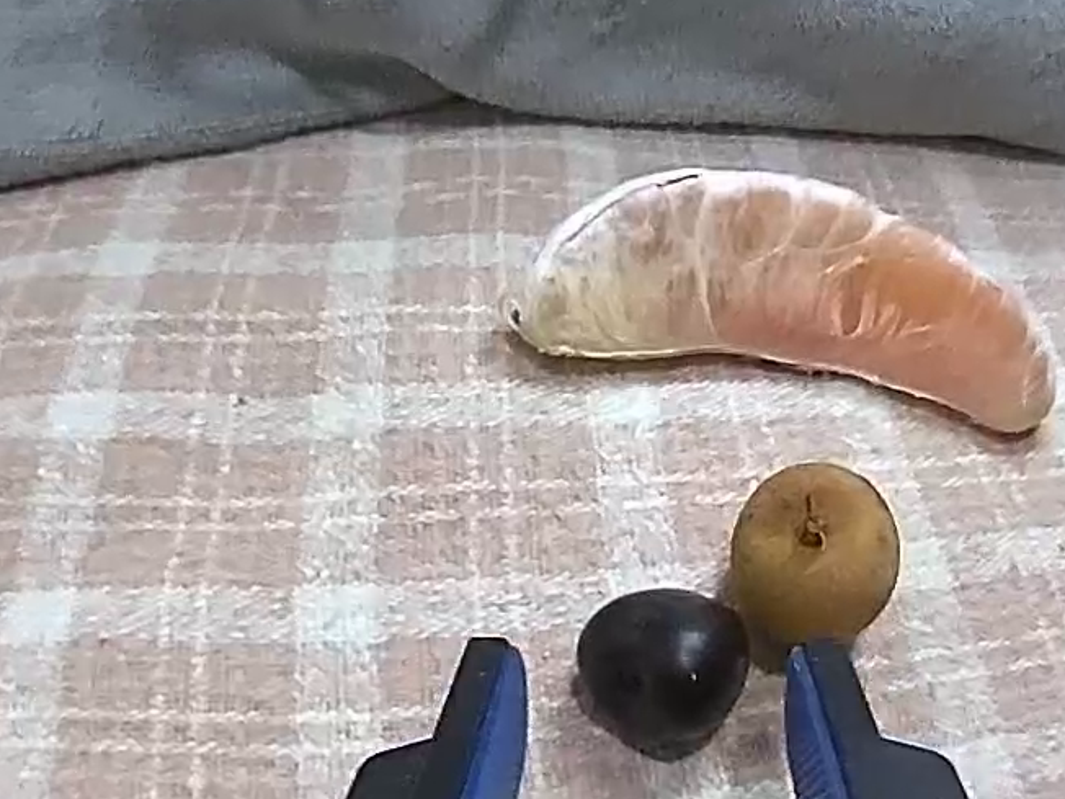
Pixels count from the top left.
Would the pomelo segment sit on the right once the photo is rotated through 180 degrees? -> no
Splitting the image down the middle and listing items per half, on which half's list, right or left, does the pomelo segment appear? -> right
